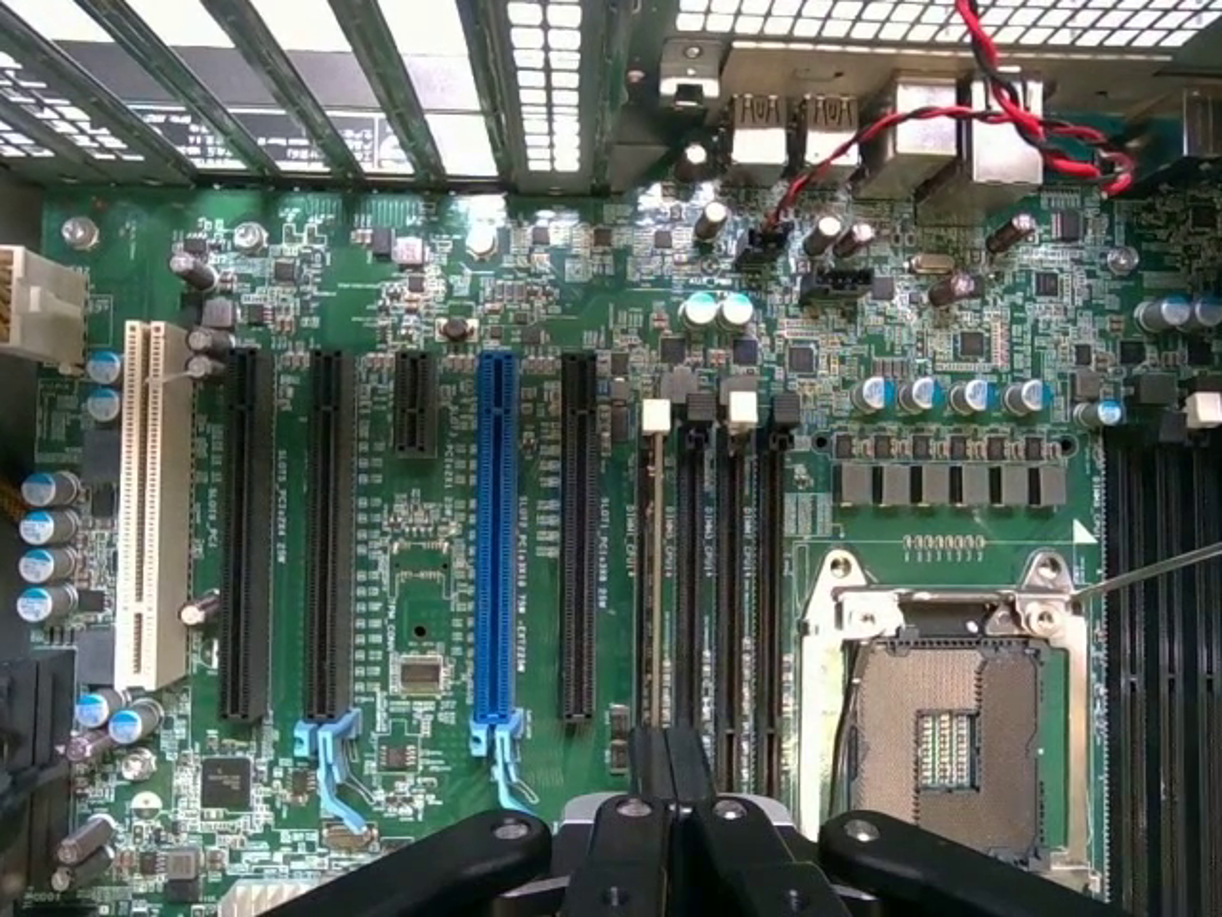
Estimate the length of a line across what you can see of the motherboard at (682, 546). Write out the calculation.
Actual size ≈ 27.1 cm
Edges: (40, 554), (1101, 542)
Apparent size = sqrt((1101 - 40)^2 + (554 - 542)^2) = 1061 px
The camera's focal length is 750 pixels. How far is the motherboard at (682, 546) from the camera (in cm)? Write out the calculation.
Depth = focal length * actual size / apparent size = 750 * 27.1 / 1061 = 19.2 cm
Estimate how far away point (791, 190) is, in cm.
16.7
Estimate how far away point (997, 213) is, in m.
0.20
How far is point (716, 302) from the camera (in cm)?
19.8
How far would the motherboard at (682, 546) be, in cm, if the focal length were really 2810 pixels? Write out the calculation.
Depth = focal length * actual size / apparent size = 2810 * 27.1 / 1061 = 71.8 cm
